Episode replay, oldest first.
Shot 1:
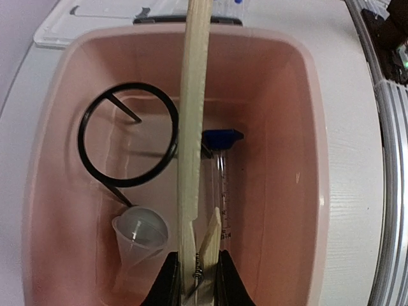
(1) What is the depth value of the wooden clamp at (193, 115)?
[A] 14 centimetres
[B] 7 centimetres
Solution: B
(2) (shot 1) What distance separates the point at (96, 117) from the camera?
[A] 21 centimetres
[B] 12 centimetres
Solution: A
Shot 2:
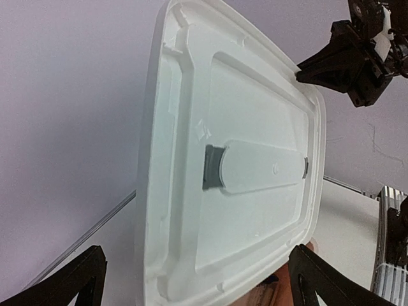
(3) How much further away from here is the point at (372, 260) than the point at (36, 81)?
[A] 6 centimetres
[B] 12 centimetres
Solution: A
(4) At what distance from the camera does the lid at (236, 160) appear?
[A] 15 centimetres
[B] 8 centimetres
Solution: A
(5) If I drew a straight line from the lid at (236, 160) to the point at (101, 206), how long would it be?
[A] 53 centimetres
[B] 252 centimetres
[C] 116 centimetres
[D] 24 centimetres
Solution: A
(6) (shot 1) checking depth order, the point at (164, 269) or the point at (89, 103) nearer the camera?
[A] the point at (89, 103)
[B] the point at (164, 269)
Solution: B
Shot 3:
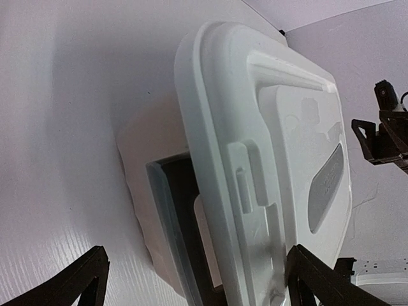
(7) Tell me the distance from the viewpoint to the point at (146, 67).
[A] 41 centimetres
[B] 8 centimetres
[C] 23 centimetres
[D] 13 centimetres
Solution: C
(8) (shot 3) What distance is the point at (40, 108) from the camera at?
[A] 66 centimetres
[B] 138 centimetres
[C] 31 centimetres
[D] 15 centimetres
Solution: D
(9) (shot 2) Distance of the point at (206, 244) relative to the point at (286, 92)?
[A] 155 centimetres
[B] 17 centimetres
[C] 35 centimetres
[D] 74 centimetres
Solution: B
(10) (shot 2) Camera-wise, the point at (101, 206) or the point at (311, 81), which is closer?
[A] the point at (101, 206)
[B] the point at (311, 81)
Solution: B
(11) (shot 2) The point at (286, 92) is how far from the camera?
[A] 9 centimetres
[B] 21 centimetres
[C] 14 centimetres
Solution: B
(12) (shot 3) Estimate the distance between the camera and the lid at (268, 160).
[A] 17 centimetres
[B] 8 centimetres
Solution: B
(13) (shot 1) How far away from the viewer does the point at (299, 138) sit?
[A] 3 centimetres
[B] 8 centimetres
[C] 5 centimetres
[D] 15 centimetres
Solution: D
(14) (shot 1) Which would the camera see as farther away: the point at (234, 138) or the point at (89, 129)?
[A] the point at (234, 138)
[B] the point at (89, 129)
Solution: A
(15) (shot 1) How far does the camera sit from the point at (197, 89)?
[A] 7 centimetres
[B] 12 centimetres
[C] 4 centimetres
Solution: A
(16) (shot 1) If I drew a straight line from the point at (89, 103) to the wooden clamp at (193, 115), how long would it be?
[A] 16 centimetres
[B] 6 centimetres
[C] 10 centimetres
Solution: A
